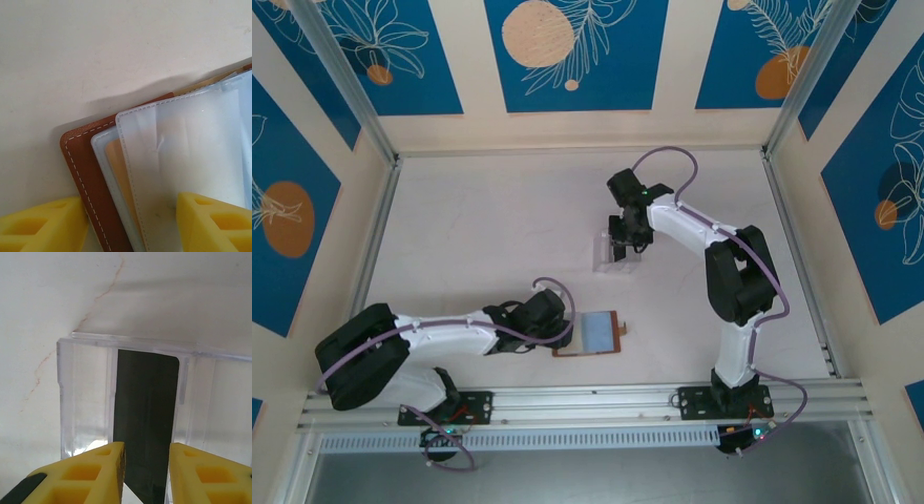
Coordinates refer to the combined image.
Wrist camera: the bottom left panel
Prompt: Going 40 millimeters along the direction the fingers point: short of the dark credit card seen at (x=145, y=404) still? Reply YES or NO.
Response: NO

